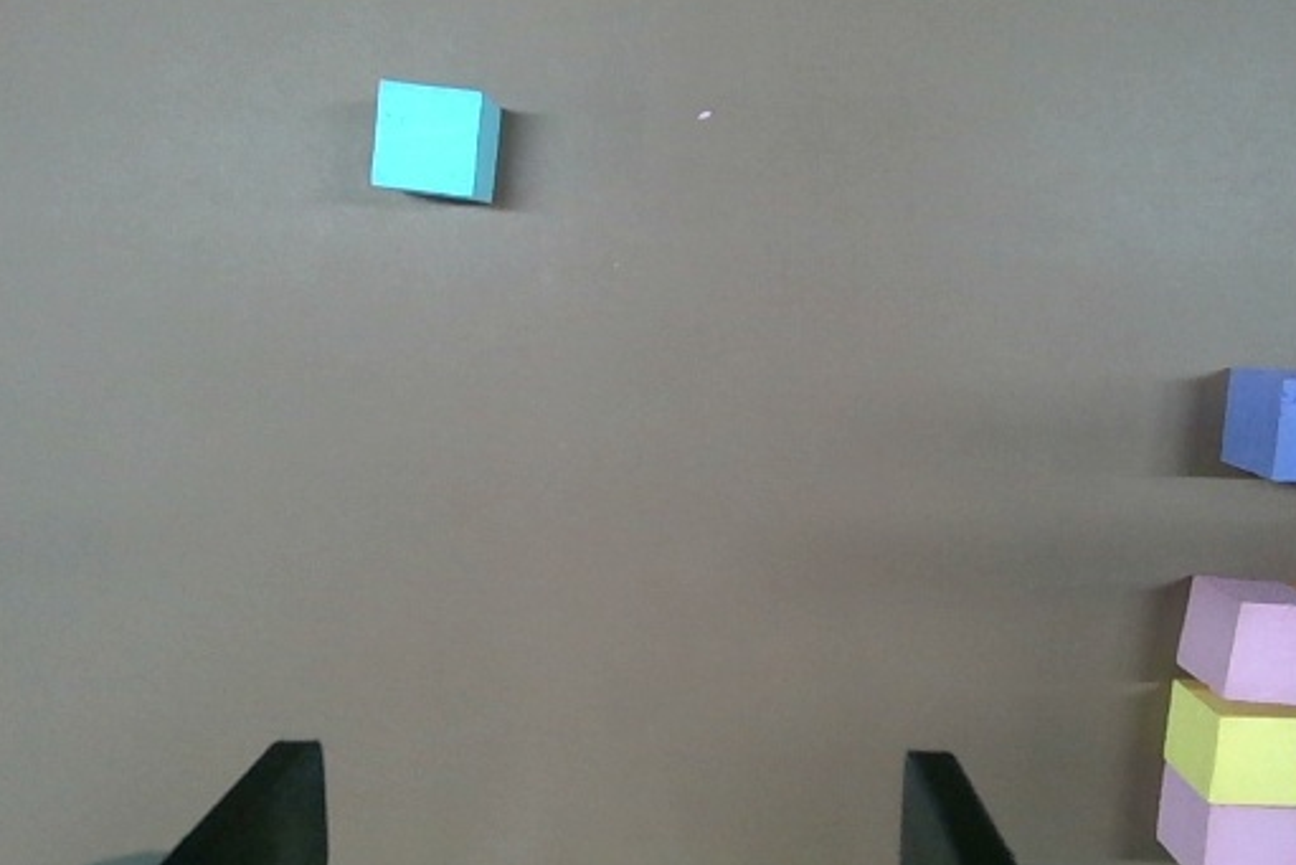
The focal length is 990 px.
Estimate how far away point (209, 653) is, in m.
0.673
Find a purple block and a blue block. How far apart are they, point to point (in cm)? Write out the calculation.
Purple block: at (1259, 635), depth ≈ 59.9 cm
Blue block: at (434, 133), depth ≈ 55.5 cm
Offset in the image plane ≈ 57.5 cm
Depth offset = 59.9 − 55.5 = 4.4 cm
Distance = √(offset in the image plane² + depth offset²) = √(57.5² + 4.4²) = 57.7 cm
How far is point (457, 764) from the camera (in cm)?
68.3
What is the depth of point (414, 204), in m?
0.622
